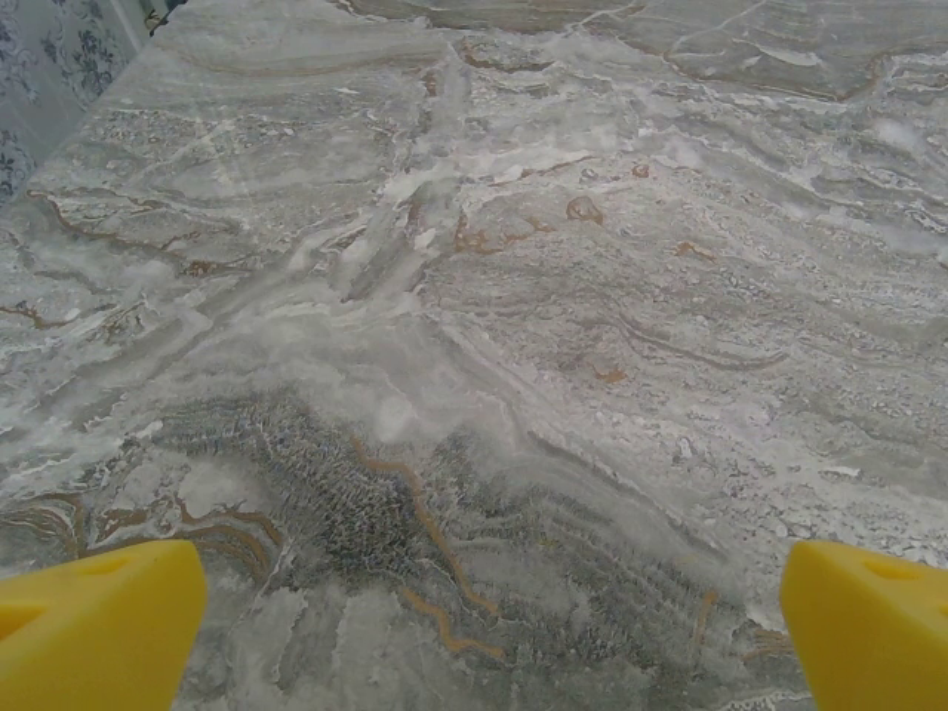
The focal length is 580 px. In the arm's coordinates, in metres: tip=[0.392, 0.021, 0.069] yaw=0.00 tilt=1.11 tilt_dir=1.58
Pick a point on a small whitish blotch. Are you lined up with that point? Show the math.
Small whitish blotch: pixel (581, 208)
Going straight down, the gripper lands at: (496, 648)
Gap right in the picture ~ 0.034 m
Gap up in the picture ~ 0.153 m
Picture right, in the arm's axes = (cos(yaw), sin(yaw)) = (cos(0.00), sin(0.00)) = (1.000, 0.000)
Picture up, in the arm's axes = (-sin(yaw), cos(yaw)) = (0.000, 1.000)
Move = gap right * picture right + gap up * picture up = 0.034 * (1.000, 0.000) + 0.153 * (0.000, 1.000) = (0.034, 0.153) m
New position = tip + move = (0.392, 0.021) + (0.034, 0.153) = (0.426, 0.174) m
Distance to move = sqrt(0.034**2 + 0.153**2) = 0.157 m
Lined up (within 0.02 m)? 0.157 >= 0.02, so no
